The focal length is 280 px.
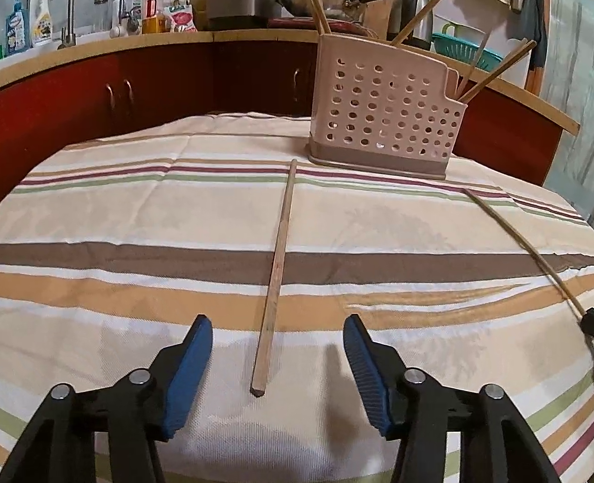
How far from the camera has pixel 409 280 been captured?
0.183 m

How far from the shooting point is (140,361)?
0.116 m

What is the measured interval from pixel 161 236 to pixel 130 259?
0.030 metres

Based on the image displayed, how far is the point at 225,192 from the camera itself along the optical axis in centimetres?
24.5

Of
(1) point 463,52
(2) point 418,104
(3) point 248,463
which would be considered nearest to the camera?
(3) point 248,463

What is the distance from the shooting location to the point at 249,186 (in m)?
0.255

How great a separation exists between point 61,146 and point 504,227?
817mm

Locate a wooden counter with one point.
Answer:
(48, 56)

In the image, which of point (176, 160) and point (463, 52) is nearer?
point (176, 160)

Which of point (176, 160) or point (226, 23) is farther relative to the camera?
point (226, 23)

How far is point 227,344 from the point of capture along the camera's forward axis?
0.133m

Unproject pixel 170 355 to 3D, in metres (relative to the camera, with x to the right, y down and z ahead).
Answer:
(-0.042, 0.038, 0.083)

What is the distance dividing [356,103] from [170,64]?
0.686m

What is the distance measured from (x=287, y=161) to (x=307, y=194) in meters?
0.073

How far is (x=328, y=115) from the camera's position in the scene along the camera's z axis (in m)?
0.279

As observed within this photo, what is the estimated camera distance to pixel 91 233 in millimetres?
183

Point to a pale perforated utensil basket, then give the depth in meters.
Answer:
(380, 123), 0.282 meters

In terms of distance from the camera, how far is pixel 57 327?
116mm

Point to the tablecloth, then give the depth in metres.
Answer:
[140,229], 0.194 metres

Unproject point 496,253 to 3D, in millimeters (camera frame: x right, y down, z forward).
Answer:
(189, 10, 221)
